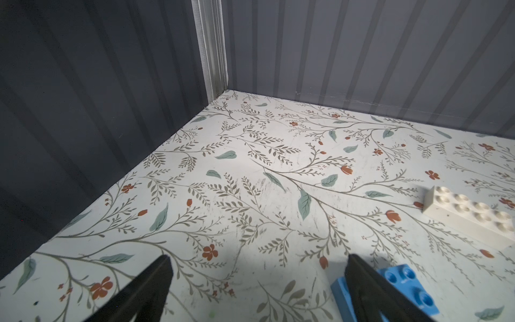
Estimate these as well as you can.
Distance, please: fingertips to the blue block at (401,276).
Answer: Around 12.9 centimetres
